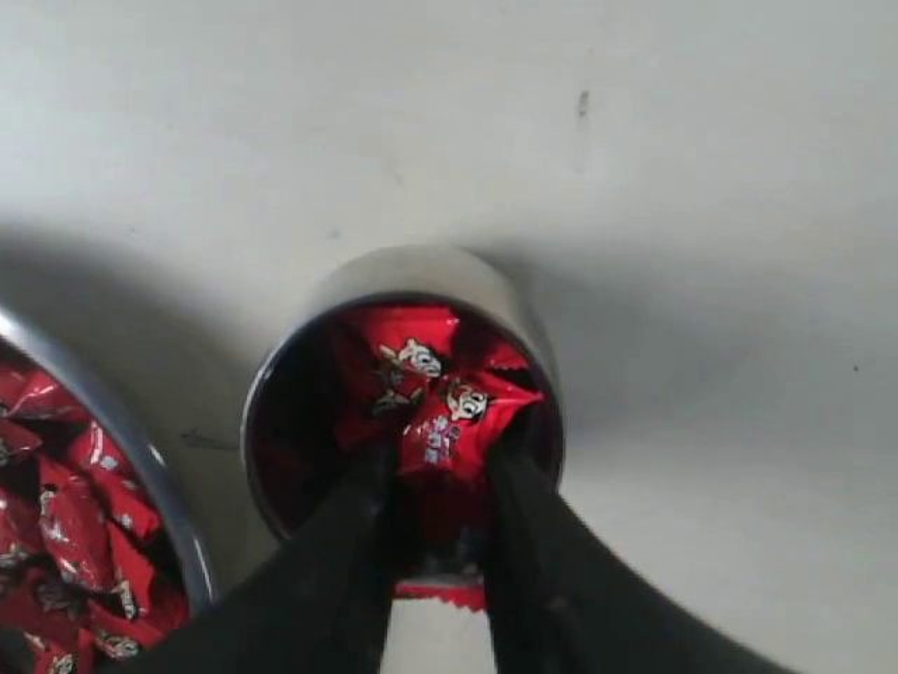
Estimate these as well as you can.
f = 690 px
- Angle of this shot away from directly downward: 14 deg
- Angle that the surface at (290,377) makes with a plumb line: 15 deg
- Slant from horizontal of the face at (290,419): 76 deg
